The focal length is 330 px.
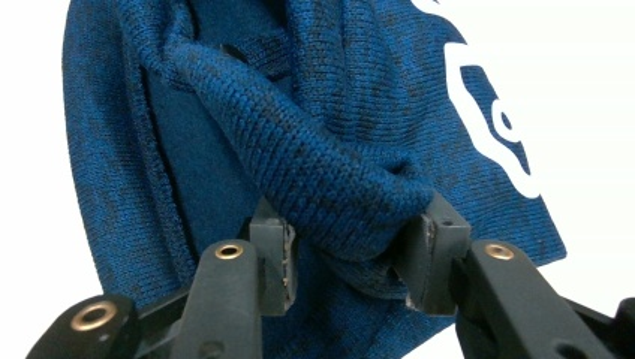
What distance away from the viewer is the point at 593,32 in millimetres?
250

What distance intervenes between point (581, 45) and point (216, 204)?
0.286 m

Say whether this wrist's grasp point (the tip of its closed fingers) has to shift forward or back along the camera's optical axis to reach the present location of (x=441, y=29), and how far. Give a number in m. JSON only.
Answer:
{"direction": "forward", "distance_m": 0.032}

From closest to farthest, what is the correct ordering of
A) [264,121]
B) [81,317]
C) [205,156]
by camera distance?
[81,317]
[264,121]
[205,156]

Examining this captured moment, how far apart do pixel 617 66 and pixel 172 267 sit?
0.320 metres

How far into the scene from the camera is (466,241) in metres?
0.074

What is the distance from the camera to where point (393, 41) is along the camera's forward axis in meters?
0.123

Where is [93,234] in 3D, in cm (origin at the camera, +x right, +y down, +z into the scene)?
(-7.9, 1.9, 11.4)

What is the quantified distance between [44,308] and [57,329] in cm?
12.6

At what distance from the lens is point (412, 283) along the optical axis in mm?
82

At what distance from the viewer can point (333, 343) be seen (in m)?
0.098

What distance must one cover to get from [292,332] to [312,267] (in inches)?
0.83

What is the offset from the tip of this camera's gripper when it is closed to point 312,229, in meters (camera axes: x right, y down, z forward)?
(-0.010, 0.006, -0.029)

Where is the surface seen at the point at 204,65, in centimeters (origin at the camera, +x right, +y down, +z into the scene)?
(-2.8, -2.9, 8.2)

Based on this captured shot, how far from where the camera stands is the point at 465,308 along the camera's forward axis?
0.069m

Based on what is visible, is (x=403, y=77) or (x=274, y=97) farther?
(x=403, y=77)

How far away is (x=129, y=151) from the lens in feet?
0.418

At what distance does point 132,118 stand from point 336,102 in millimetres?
90

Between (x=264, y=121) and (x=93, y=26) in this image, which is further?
(x=93, y=26)

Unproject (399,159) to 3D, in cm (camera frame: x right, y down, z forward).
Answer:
(2.4, -0.6, 9.7)

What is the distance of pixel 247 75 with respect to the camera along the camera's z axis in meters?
0.080

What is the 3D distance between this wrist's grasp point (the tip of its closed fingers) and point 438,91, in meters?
0.061

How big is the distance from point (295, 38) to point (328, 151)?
39 millimetres

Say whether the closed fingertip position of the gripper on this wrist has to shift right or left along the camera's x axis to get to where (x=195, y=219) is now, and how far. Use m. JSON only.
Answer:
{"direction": "left", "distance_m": 0.054}

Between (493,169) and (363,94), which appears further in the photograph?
(493,169)

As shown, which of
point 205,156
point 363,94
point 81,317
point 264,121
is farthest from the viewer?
point 205,156

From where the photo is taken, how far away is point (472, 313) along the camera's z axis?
2.61 inches
